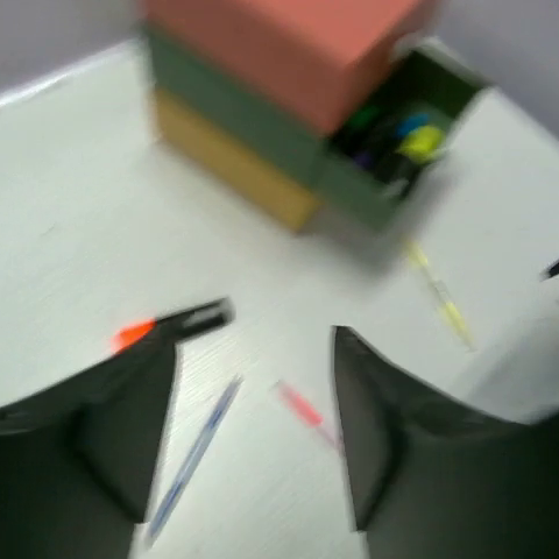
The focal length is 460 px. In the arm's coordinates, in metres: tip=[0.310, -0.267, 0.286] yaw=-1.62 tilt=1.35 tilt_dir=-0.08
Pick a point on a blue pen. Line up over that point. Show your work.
Blue pen: pixel (206, 433)
Where the gripper would land: (216, 445)
Offset right in the picture ≈ -0.009 m
Offset up in the picture ≈ 0.010 m
Picture right, in the arm's axes = (cos(yaw), sin(yaw)) = (cos(-1.62), sin(-1.62)) = (-0.049, -0.999)
Picture up, in the arm's axes = (-sin(yaw), cos(yaw)) = (0.999, -0.049)
Move = offset right × picture right + offset up × picture up = -0.009 × (-0.049, -0.999) + 0.010 × (0.999, -0.049) = (0.010, 0.009) m
Goal = tip + move = (0.310, -0.267) + (0.010, 0.009) = (0.320, -0.258) m
Distance to move = √(0.010² + 0.009²) = 0.013 m
Already lined up (within 0.02 m)? 0.013 < 0.02, so yes
